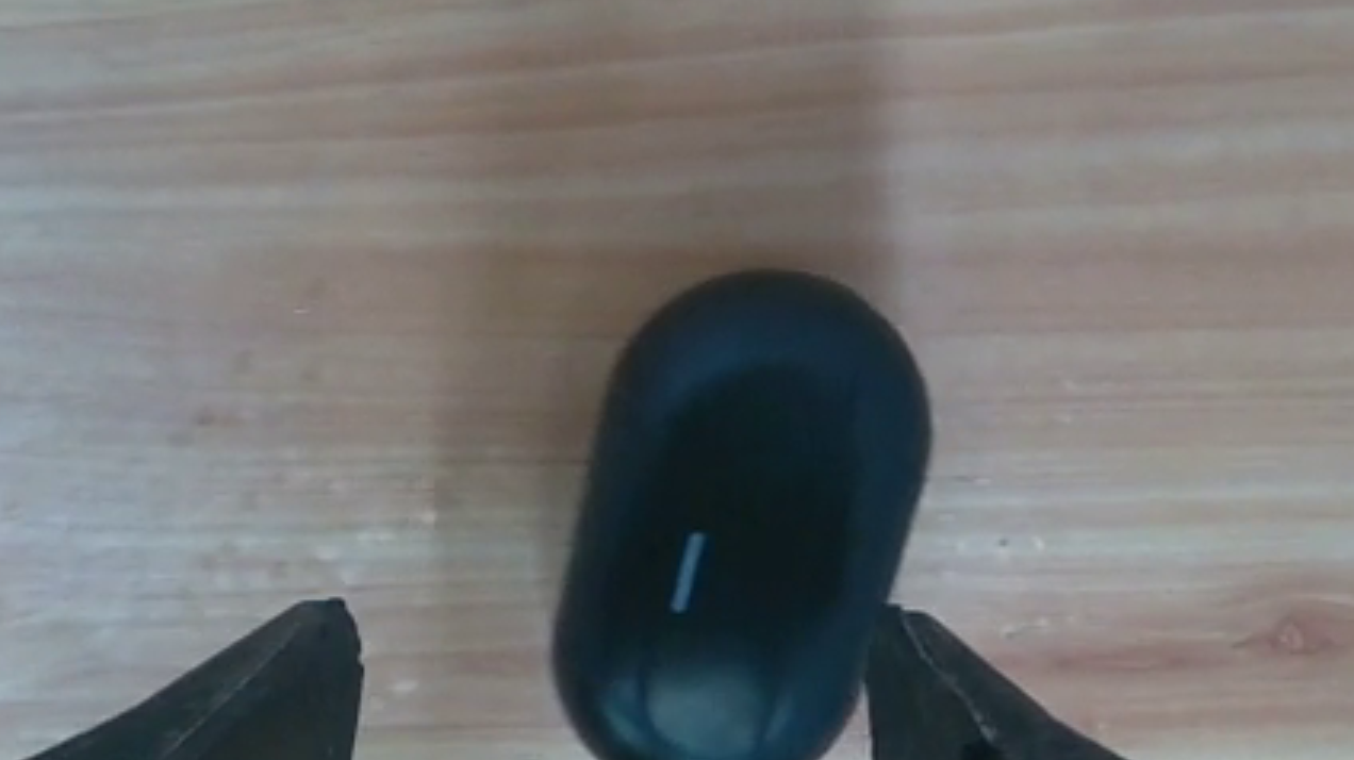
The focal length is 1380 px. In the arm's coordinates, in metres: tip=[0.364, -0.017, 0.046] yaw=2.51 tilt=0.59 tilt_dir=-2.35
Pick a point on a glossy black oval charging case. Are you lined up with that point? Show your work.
Glossy black oval charging case: at (761, 423)
Going straight down, the gripper lands at: (591, 601)
Offset right in the picture ≈ 0.020 m
Offset up in the picture ≈ 0.021 m
Picture right, in the arm's axes = (cos(yaw), sin(yaw)) = (cos(2.51), sin(2.51)) = (-0.807, 0.590)
Picture up, in the arm's axes = (-sin(yaw), cos(yaw)) = (-0.590, -0.807)
Move = offset right · picture right + offset up · picture up = 0.020 · (-0.807, 0.590) + 0.021 · (-0.590, -0.807) = (-0.029, -0.005) m
Target = tip + move = (0.364, -0.017) + (-0.029, -0.005) = (0.335, -0.022) m
Distance to move = √((-0.029)² + (-0.005)²) = 0.029 m
Lined up (within 0.02 m)? 0.029 ≥ 0.02, so no
